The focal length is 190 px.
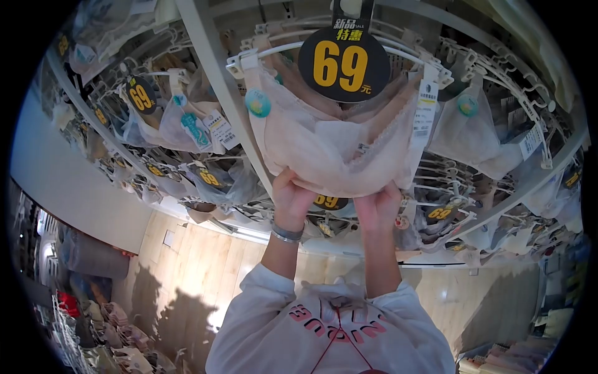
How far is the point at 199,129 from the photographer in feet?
1.077

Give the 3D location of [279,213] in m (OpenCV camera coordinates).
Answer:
(-0.041, 0.034, 0.328)

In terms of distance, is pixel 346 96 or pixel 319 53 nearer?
pixel 319 53

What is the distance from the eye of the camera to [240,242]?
1.673m

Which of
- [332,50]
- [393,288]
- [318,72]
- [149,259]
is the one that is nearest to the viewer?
[332,50]

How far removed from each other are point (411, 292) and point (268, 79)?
1.535 ft

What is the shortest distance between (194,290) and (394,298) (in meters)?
1.757

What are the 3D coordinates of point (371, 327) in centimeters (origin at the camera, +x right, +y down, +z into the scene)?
(11.4, 22.3, 24.7)

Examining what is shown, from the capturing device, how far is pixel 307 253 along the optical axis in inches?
57.81

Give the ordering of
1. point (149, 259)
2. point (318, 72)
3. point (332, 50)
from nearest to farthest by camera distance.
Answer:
point (332, 50)
point (318, 72)
point (149, 259)

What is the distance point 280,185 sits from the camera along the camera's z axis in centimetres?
29.8

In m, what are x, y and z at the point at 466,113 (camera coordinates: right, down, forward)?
(0.270, -0.133, 0.209)

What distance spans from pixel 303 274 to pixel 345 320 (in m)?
1.326

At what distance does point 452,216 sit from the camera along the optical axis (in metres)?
0.451

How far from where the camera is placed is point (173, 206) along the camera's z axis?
5.421 feet

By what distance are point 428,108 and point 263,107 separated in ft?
0.657

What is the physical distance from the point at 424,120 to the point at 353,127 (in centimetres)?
10.4

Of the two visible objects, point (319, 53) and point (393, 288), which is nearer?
point (319, 53)

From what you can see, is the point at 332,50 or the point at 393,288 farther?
the point at 393,288

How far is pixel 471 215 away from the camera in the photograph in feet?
1.254

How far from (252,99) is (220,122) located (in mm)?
167

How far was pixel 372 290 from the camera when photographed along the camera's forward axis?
1.182ft

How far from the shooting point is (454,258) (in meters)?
0.818
